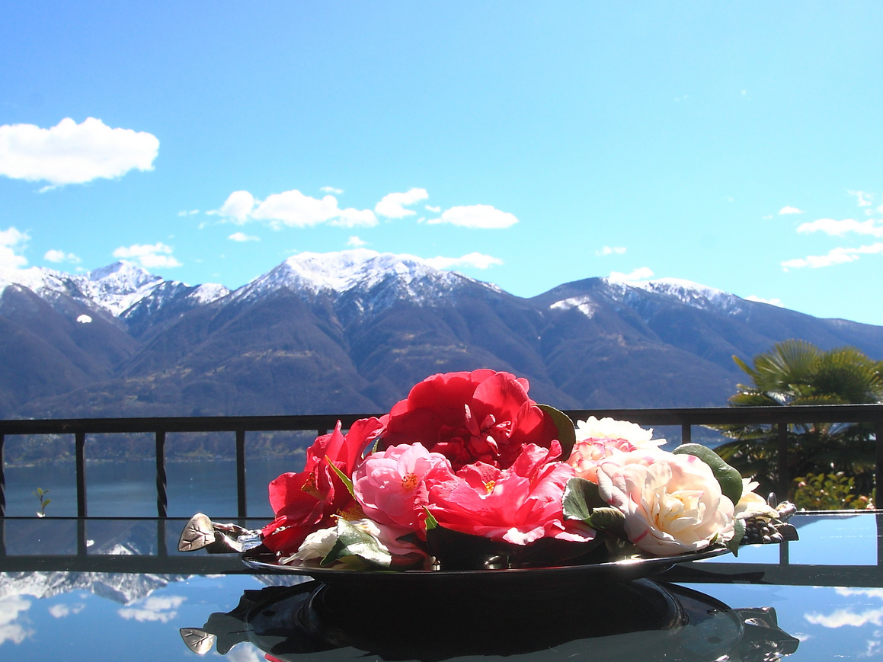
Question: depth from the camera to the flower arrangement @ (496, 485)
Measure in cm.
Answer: Estimated at 59 centimetres.

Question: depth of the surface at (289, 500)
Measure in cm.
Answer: Estimated at 64 centimetres.

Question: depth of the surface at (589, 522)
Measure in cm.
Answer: Estimated at 60 centimetres.

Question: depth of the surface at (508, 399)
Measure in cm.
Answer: Estimated at 64 centimetres.

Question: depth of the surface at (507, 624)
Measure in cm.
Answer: Estimated at 61 centimetres.

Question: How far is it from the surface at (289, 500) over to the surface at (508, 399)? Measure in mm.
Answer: 175 millimetres or so.

